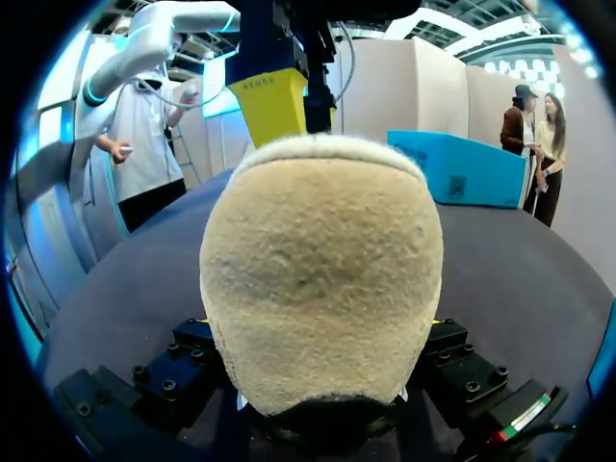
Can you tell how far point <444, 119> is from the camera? Point <444, 119> sits about 136.9 centimetres away.
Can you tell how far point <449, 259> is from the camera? Point <449, 259> sits about 19.6 centimetres away.
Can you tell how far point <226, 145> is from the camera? Point <226, 145> sits about 166.6 centimetres away.
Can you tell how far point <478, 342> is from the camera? Point <478, 342> sits about 10.2 centimetres away.
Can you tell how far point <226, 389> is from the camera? Point <226, 389> sits about 8.8 centimetres away.
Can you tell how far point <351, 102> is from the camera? Point <351, 102> sits about 153.4 centimetres away.
